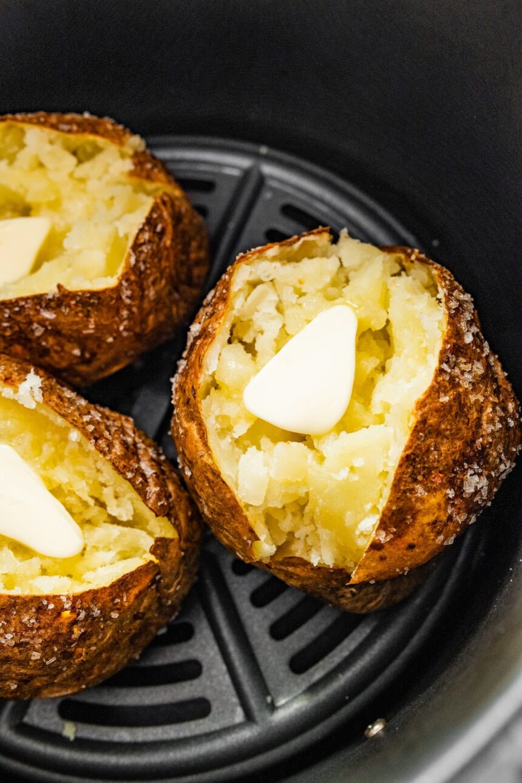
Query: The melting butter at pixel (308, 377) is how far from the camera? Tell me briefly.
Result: Roughly 22.7 cm.
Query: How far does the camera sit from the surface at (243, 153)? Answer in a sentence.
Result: The depth is 30.3 cm.
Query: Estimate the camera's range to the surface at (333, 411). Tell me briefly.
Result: Around 22.5 cm.
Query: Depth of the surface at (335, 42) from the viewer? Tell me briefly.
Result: About 27.2 cm.
